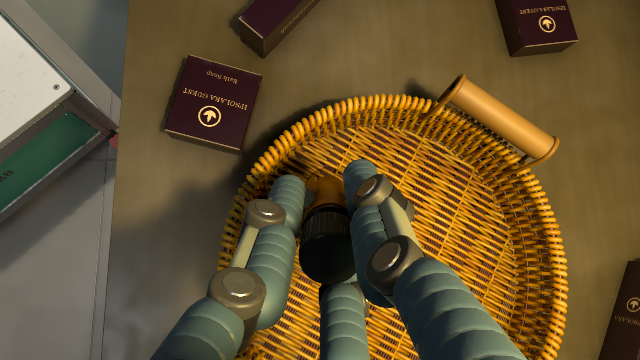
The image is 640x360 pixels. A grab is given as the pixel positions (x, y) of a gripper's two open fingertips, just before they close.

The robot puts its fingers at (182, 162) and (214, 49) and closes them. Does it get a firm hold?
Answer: Yes

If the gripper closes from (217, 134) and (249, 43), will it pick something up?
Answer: No

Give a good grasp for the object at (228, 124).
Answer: [[153, 117], [276, 105]]

